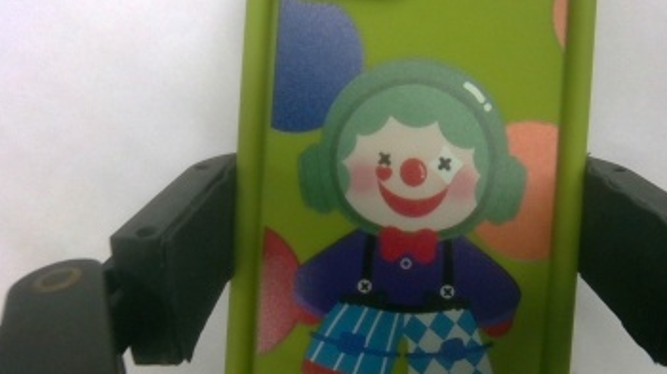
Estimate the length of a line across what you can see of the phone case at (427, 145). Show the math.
True span ≈ 6.6 cm
Edge pixels: (241, 135), (583, 154)
Span in the image = √((583 - 241)² + (154 - 135)²) = 343 px
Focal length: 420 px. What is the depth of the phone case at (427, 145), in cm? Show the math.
Distance = focal length · true span / span in the image = 420 · 6.6 / 343 = 8.1 cm
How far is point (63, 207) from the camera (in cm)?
11.9
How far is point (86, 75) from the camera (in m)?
0.120
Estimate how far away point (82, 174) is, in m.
0.119
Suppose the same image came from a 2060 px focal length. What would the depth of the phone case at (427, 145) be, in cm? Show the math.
Distance = focal length · true span / span in the image = 2060 · 6.6 / 343 = 39.6 cm
